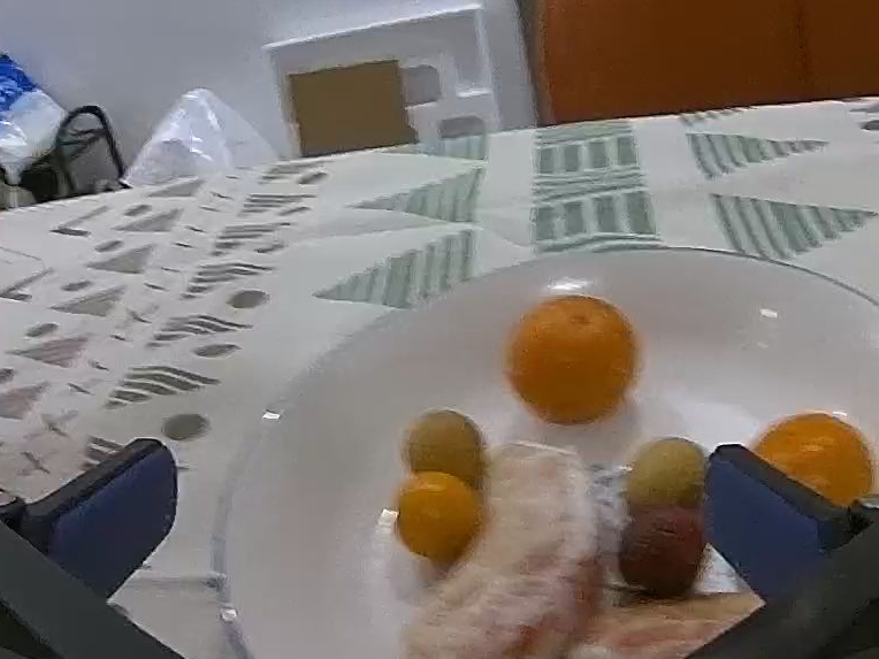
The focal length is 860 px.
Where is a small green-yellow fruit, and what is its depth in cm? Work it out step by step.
Location: (444, 442)
Endpoints: (405, 436), (483, 453)
Size in the image = √((483 − 405)² + (453 − 436)²) = 80 px
Physical size ≈ 2.5 cm
Distance from the camera = focal length × physical size / size in the image = 860 × 2.5 / 80 = 26.9 cm
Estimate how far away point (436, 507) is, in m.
0.232
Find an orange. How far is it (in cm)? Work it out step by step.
Location: (572, 354)
Endpoints: (527, 404), (619, 312)
Size in the image = √((619 − 527)² + (404 − 312)²) = 130 px
Physical size ≈ 4.1 cm
Distance from the camera = focal length × physical size / size in the image = 860 × 4.1 / 130 = 27.1 cm
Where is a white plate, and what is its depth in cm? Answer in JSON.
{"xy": [744, 344], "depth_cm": 26.6}
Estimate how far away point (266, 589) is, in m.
0.206
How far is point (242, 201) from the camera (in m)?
0.517
